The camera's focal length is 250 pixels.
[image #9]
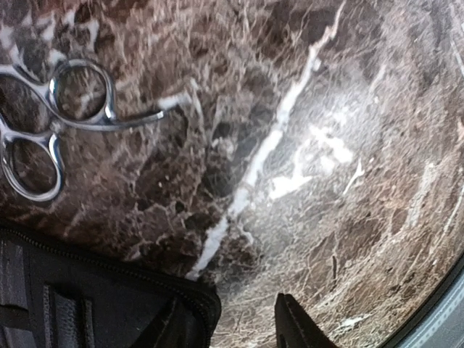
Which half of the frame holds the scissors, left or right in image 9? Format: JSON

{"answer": "left"}

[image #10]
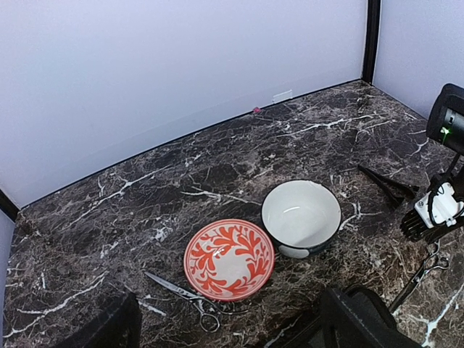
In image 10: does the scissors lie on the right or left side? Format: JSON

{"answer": "right"}

